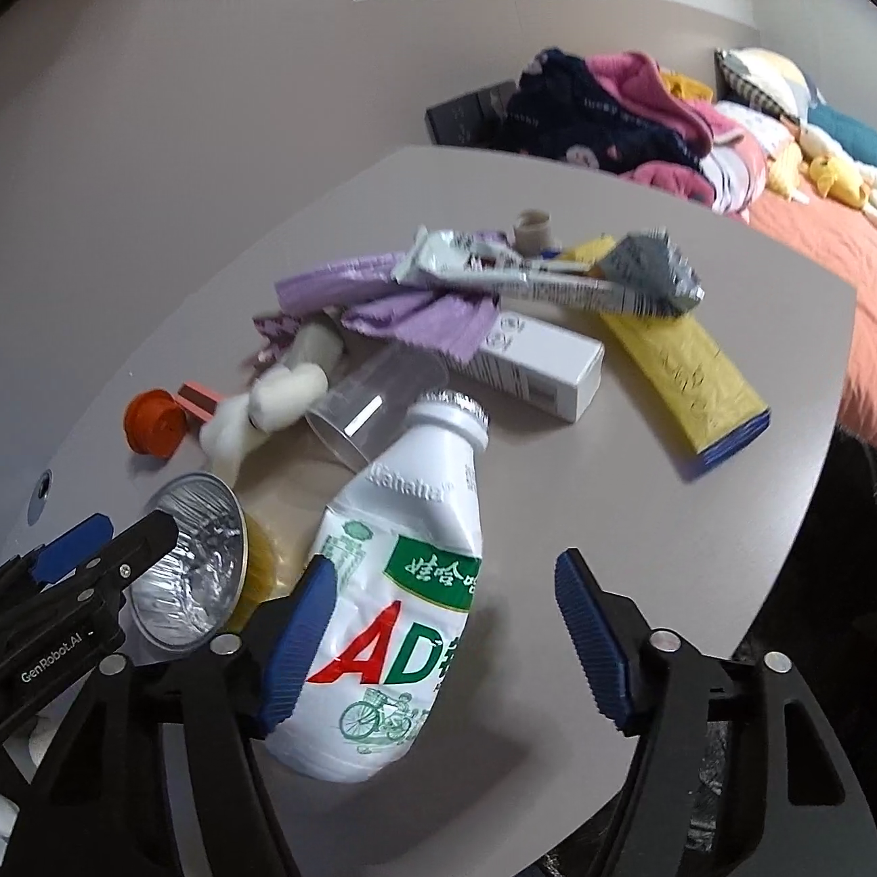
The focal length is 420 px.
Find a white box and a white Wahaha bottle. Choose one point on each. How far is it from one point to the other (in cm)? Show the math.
White box: at (546, 365), depth ≈ 16.0 cm
White Wahaha bottle: at (400, 536), depth ≈ 14.0 cm
Offset in the image plane ≈ 8.5 cm
Depth offset = 16.0 − 14.0 = 2.0 cm
Straight-line distance = √(offset in the image plane² + depth offset²) = √(8.5² + 2.0²) = 8.7 cm
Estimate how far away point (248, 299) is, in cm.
30.5
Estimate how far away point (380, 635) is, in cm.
12.0
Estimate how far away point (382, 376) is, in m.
0.175
